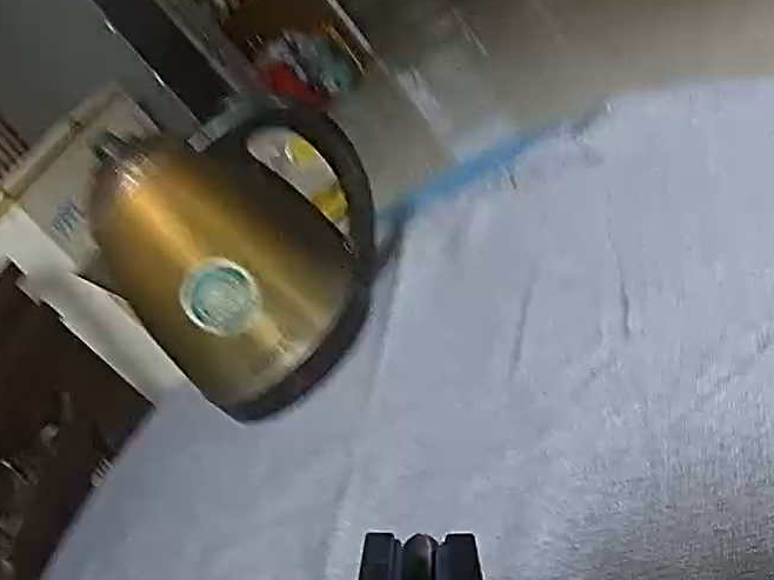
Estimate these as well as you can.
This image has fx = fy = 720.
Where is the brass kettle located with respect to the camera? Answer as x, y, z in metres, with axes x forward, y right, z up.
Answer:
(0.483, -0.128, 0.073)
